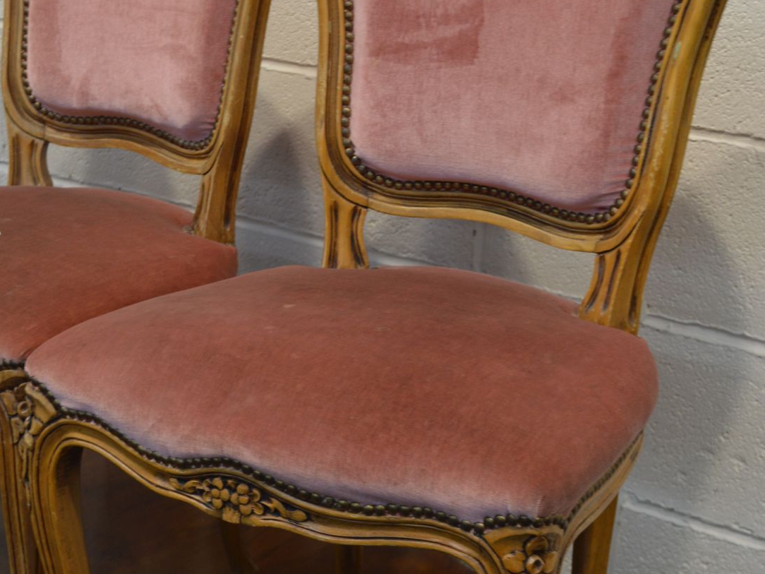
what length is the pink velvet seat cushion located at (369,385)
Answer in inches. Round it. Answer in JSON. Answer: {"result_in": 21}
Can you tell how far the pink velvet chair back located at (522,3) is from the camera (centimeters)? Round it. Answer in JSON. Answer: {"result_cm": 186}
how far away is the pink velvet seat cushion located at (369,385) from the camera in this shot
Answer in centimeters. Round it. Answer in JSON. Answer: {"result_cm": 156}
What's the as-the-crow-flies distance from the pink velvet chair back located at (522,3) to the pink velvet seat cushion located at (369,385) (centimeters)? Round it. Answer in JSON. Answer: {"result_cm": 50}
